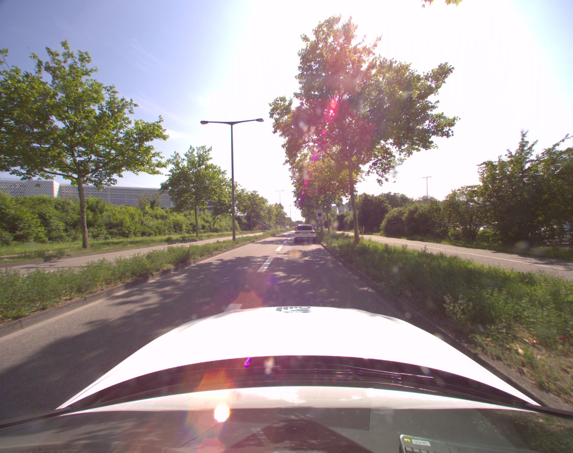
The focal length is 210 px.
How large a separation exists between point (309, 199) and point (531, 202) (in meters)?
30.0

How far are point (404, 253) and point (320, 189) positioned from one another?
2030 centimetres

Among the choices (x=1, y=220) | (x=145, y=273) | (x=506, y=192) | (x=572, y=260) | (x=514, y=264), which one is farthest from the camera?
(x=1, y=220)

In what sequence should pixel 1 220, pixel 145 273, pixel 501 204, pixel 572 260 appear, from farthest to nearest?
1. pixel 1 220
2. pixel 501 204
3. pixel 572 260
4. pixel 145 273

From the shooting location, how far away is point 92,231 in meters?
26.5

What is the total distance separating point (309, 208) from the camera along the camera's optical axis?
2131 inches

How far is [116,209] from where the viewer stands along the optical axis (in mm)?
35371

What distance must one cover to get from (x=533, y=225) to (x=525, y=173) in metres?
2.54

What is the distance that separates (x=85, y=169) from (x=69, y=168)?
76cm

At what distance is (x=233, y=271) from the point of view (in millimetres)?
7280

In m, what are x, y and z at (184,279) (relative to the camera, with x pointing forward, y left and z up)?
(6.21, 3.07, -1.55)

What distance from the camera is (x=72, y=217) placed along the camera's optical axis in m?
26.8

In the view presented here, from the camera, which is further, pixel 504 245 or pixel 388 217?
pixel 388 217

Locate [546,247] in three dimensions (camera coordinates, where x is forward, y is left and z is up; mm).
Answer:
(9288, -11090, -957)

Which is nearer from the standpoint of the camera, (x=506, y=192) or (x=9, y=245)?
(x=506, y=192)

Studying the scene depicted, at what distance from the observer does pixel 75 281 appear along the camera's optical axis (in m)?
4.55

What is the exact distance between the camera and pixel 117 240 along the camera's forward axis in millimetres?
27315

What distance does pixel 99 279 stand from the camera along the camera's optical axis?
4.79m

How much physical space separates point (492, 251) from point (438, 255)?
14.4 ft

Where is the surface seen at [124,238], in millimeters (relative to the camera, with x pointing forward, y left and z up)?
(29030, 22431, -1749)

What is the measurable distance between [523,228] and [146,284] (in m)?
16.4

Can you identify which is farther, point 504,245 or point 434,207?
point 434,207

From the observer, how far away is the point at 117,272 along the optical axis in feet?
18.6
